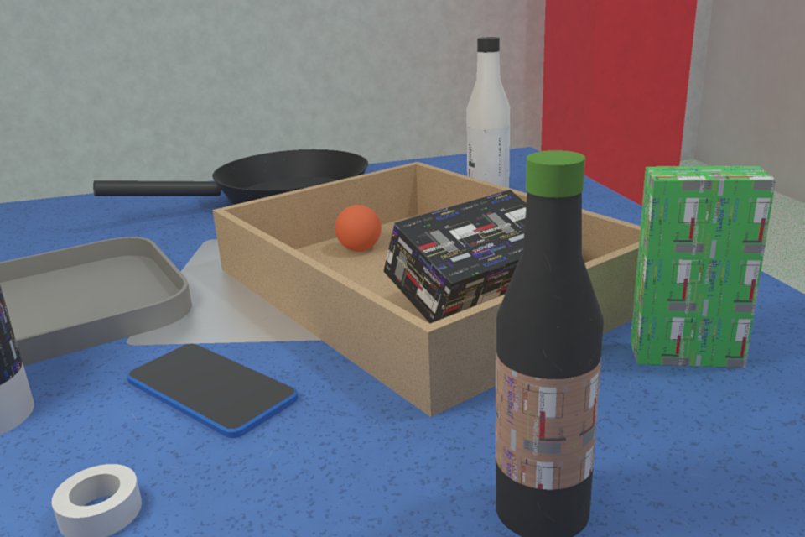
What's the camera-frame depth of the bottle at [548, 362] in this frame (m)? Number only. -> 0.390
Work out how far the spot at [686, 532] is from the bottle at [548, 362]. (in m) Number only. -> 0.154
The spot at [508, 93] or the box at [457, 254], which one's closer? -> box at [457, 254]
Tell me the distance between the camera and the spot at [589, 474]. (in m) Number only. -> 0.434
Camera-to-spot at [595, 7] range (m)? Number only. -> 3.074
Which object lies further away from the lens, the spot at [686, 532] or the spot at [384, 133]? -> spot at [384, 133]
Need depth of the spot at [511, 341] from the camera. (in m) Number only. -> 0.398
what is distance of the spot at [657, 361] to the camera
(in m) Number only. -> 0.618
